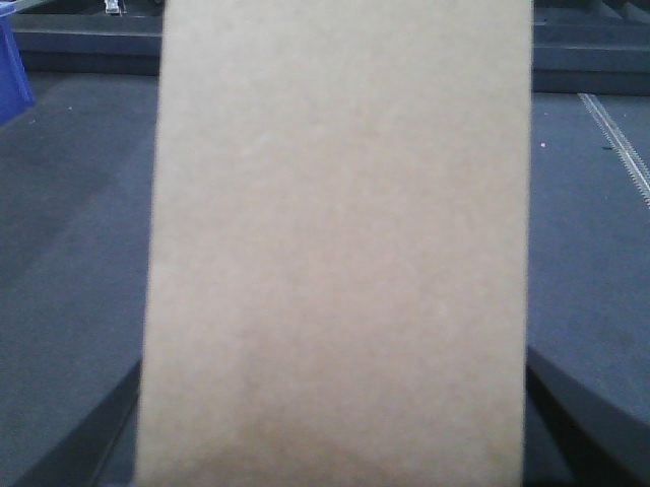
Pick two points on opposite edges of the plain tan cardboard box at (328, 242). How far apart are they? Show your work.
Actual span ~ 5.9 cm
Opposite edges: (151, 239), (527, 247)
Span in the image = sqrt((527 - 151)**2 + (247 - 239)**2) = 376 px
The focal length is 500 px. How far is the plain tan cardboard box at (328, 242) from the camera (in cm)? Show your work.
Distance from the camera = focal length * actual span / span in the image = 500 * 5.9 / 376 = 7.8 cm
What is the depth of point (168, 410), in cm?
7.8
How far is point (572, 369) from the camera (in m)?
0.437
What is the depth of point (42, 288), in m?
0.534
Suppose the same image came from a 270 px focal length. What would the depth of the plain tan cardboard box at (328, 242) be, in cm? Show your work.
Distance from the camera = focal length * actual span / span in the image = 270 * 5.9 / 376 = 4.2 cm
